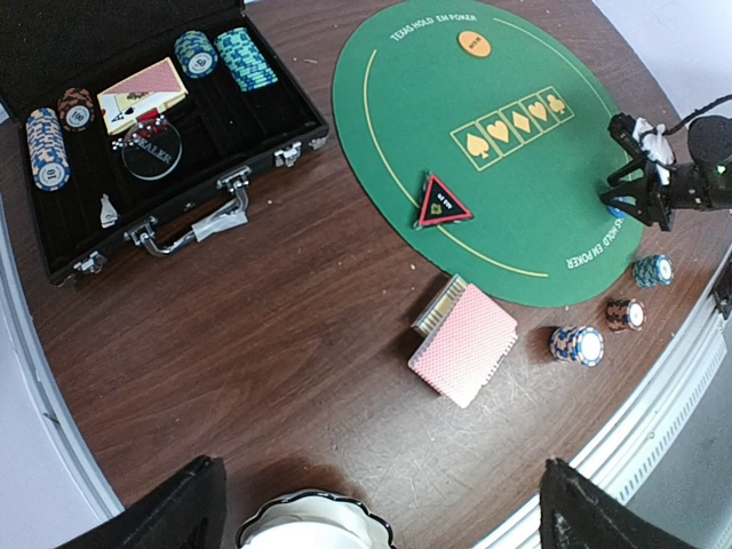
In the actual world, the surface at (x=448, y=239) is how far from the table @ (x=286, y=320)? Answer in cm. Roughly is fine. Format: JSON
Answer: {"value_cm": 18}
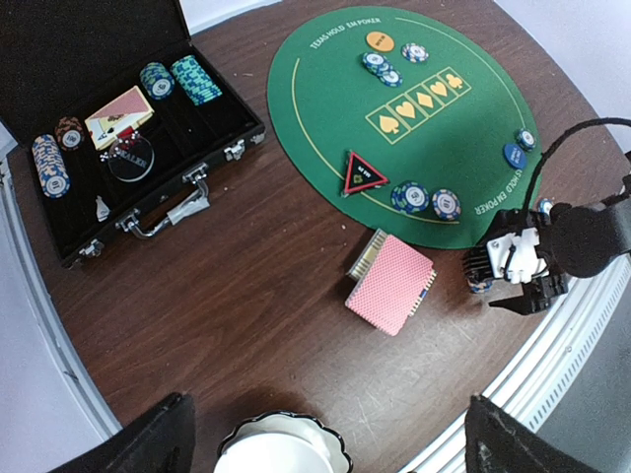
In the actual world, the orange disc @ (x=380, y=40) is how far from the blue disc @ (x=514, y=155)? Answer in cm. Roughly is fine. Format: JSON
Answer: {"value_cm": 30}
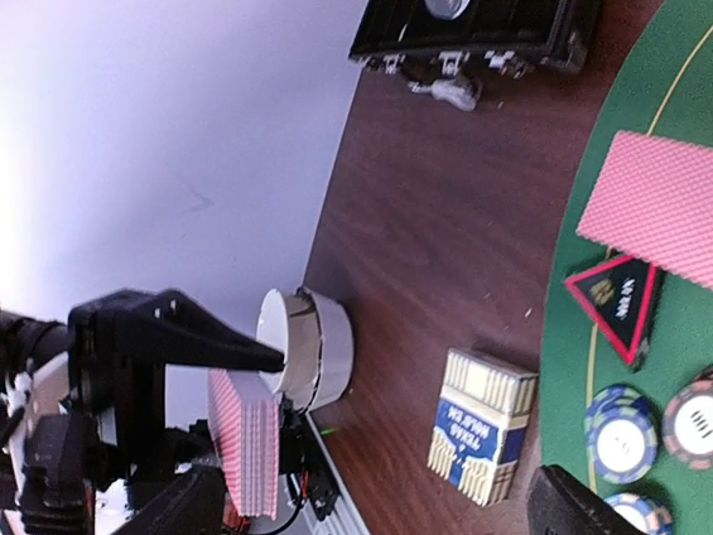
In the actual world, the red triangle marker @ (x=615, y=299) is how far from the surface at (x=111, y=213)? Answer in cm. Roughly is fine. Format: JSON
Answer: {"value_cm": 58}
